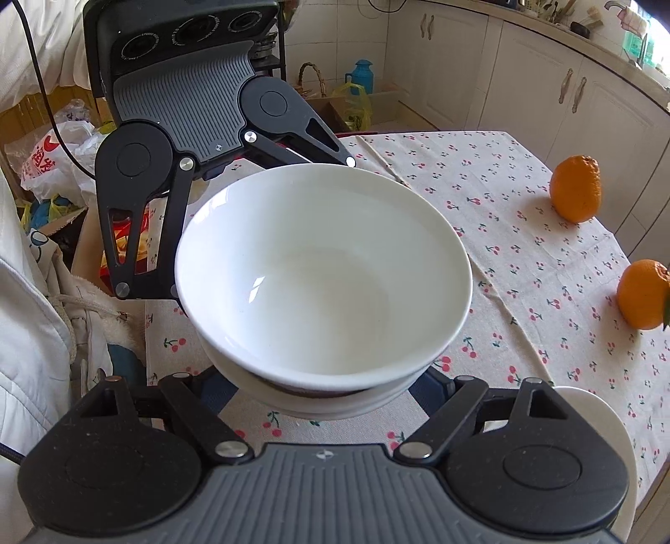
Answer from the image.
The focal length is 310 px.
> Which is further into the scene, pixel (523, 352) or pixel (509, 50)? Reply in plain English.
Pixel (509, 50) is farther.
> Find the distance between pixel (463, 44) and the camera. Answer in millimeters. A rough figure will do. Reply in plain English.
It's about 945 mm away.
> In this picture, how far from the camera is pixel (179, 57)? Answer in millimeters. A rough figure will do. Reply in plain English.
It's about 109 mm away.
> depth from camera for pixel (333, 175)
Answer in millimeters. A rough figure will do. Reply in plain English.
I'd estimate 135 mm.
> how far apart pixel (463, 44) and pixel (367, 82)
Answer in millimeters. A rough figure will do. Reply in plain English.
They're about 602 mm apart.
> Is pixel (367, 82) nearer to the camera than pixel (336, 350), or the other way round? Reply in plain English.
Pixel (336, 350), it seems.
